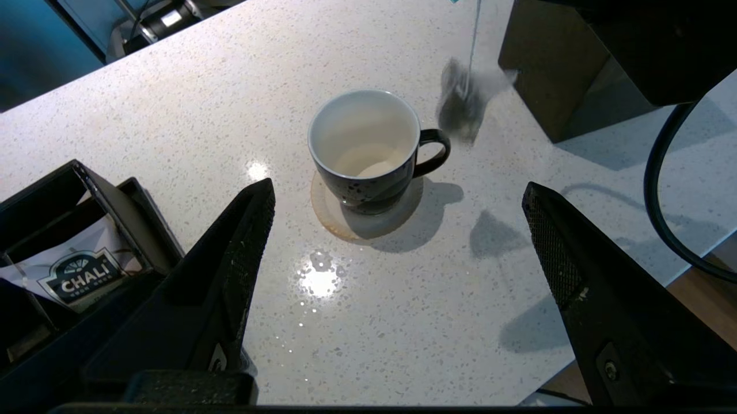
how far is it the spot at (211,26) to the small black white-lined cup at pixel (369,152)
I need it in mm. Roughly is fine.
roughly 352 mm
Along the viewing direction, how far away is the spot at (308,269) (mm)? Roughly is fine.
roughly 363 mm
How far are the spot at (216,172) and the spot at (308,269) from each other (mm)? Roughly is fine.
roughly 160 mm
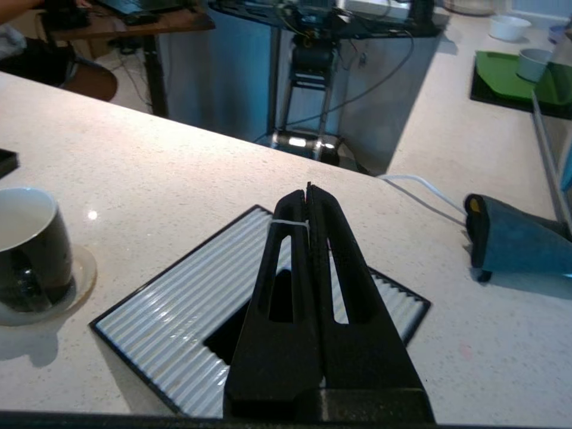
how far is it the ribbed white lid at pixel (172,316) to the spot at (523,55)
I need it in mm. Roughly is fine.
roughly 1059 mm
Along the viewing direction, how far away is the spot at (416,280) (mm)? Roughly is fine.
roughly 427 mm
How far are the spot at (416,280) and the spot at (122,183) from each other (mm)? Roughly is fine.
roughly 402 mm
